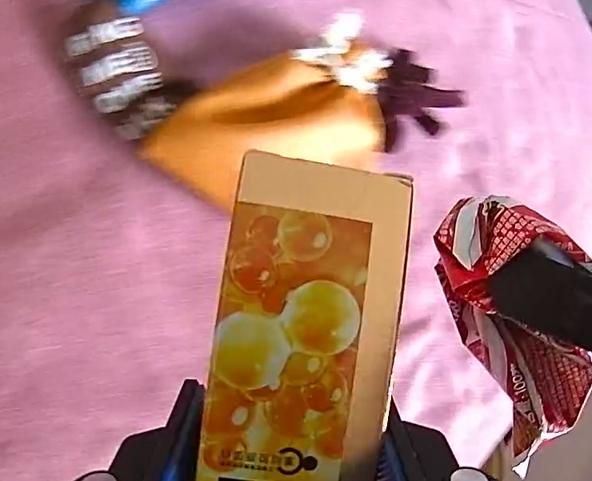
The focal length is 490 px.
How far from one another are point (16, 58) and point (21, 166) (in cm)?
6.5

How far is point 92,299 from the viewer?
222mm

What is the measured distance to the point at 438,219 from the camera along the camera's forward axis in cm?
35.4

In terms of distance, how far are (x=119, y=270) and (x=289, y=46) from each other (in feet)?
0.626

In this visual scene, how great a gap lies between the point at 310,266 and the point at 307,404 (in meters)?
0.028

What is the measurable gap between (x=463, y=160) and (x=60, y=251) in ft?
1.026

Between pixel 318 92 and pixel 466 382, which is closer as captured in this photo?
pixel 318 92

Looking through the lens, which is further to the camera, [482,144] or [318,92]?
[482,144]

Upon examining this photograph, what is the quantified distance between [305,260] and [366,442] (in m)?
0.039

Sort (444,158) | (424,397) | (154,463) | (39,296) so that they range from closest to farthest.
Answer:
(154,463) < (39,296) < (424,397) < (444,158)

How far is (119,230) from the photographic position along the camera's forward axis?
0.237 m

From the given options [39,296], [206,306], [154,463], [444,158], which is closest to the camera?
[154,463]

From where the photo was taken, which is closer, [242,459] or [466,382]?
[242,459]

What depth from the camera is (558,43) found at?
590 mm

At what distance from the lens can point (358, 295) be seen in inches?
3.89

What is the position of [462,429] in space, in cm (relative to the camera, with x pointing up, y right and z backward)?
(-13.3, 12.0, -32.0)

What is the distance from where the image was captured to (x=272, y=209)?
10.1 cm

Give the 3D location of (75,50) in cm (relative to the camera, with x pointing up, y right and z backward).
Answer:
(10.6, -11.9, -23.7)

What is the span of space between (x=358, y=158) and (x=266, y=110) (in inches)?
2.50

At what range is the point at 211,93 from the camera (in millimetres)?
252

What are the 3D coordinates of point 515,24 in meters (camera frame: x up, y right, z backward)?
(0.268, 0.270, -0.524)

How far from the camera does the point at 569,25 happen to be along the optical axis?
0.646 meters

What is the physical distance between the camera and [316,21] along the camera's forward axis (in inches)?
13.48
